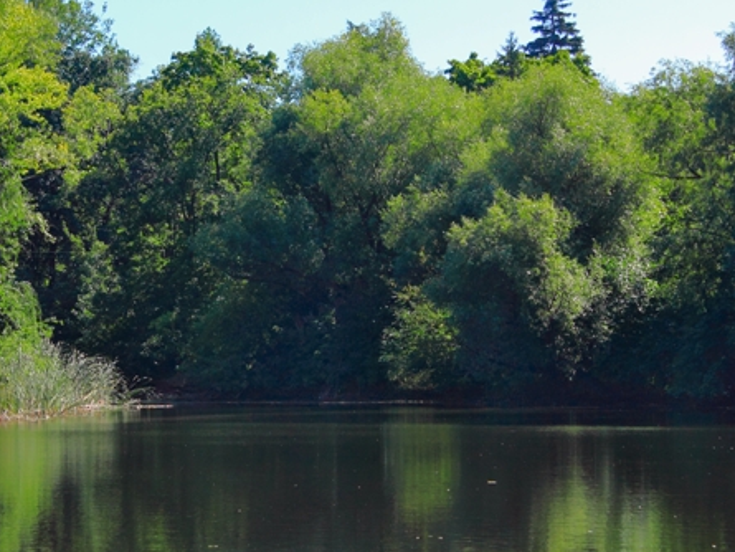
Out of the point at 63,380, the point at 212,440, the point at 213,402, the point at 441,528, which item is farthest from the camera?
the point at 213,402

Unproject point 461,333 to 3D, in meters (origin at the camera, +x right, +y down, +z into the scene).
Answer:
(3.09, 1.87, 49.48)

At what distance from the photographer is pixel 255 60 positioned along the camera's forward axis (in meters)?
71.0

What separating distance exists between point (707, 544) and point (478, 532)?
190 centimetres

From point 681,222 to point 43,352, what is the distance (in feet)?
68.3

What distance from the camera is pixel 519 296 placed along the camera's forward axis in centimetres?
4855

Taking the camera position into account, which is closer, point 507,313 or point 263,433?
point 263,433

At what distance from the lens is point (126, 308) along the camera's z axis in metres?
63.3

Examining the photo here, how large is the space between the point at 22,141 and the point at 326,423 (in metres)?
27.4

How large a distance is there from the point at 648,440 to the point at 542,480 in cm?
860

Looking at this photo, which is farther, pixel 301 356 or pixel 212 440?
pixel 301 356

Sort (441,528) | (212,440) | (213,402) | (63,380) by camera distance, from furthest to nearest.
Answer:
(213,402) → (63,380) → (212,440) → (441,528)

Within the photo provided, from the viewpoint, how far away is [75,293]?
6421 cm

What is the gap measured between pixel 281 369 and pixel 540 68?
53.5 feet

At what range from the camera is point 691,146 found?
1656 inches

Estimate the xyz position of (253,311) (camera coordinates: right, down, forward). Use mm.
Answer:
(-4567, 1422, 60107)

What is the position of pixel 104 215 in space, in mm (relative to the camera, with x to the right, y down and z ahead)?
(-11829, -2714, 67301)

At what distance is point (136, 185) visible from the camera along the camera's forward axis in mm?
64525

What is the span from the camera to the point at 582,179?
50177 mm

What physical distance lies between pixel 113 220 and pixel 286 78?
10.0 m

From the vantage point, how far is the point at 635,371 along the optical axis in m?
48.0

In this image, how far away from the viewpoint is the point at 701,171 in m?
43.2
